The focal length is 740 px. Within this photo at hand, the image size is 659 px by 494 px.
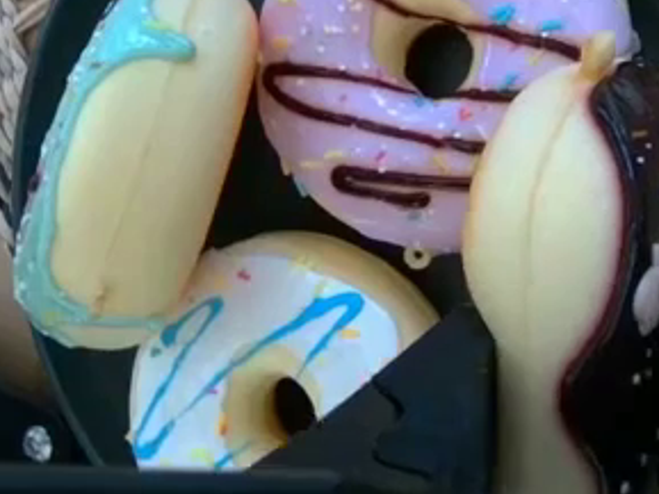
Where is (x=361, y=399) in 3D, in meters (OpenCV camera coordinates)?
(0.003, 0.014, 0.071)

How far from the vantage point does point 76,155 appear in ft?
0.462

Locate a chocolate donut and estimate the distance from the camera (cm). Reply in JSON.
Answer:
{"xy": [589, 322], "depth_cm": 7.9}

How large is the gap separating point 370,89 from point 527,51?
3.5 centimetres

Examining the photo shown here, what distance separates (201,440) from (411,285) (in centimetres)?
6.1

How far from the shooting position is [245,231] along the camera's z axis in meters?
0.186

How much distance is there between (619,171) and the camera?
78 mm

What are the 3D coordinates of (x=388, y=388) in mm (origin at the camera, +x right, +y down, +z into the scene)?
(6, 14, 73)

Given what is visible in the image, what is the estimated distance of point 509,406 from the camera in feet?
0.282

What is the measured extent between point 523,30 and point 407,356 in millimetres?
87

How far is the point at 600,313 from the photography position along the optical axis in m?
0.078

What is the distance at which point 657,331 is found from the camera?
8.3cm

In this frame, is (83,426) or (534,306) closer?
(534,306)

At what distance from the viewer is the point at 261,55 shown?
6.60 inches

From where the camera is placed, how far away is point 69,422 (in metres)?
0.216

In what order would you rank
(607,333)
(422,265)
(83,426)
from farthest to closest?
(83,426), (422,265), (607,333)

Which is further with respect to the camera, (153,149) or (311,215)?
(311,215)

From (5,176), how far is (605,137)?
22.7cm
